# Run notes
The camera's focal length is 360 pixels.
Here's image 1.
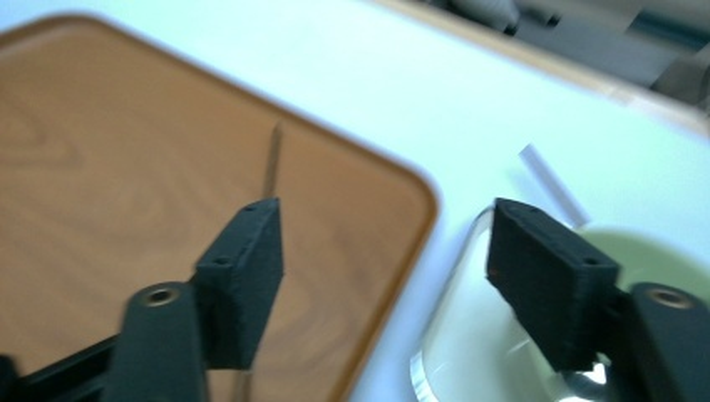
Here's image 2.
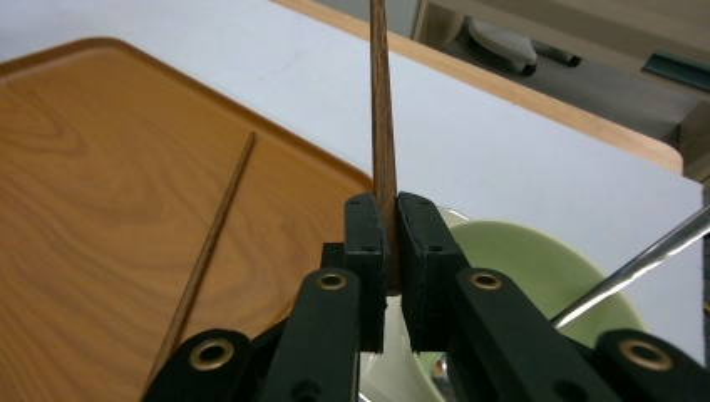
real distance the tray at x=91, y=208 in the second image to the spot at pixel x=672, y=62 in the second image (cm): 147.7
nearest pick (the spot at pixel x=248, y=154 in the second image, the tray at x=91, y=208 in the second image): tray at x=91, y=208 in the second image
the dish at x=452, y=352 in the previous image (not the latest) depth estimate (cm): 19.9
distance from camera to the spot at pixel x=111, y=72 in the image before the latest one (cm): 29.8
